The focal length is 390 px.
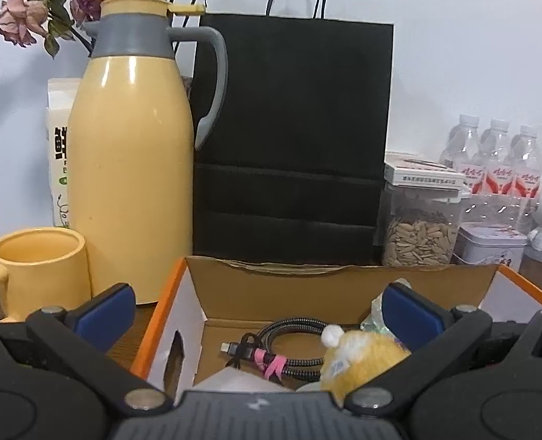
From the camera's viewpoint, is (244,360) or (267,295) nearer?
(244,360)

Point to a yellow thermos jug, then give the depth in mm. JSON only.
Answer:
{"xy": [133, 176], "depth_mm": 346}

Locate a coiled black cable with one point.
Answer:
(288, 342)

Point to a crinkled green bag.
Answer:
(374, 306)

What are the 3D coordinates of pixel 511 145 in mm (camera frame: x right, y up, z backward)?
(418, 121, -568)

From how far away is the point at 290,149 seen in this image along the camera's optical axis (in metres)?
0.484

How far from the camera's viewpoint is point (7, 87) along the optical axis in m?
0.569

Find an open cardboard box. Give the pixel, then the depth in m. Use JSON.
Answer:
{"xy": [340, 291], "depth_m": 0.357}

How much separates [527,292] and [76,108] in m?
0.473

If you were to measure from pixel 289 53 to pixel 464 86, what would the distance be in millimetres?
312

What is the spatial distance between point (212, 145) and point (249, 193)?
0.077 m

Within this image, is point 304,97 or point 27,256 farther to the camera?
point 304,97

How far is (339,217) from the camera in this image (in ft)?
1.629

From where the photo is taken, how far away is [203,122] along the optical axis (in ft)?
1.233

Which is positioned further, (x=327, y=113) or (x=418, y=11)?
(x=418, y=11)

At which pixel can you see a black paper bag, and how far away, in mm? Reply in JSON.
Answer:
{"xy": [293, 135], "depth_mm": 479}

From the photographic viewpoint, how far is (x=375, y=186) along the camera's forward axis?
0.480 metres

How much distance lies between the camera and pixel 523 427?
47 millimetres

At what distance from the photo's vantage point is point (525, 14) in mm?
506

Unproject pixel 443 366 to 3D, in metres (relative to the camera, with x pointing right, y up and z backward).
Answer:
(0.036, -0.031, -0.071)

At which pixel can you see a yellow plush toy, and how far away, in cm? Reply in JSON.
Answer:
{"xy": [361, 355], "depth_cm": 19.4}

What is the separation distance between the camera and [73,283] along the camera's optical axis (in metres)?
0.312

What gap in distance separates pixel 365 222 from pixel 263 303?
0.667ft
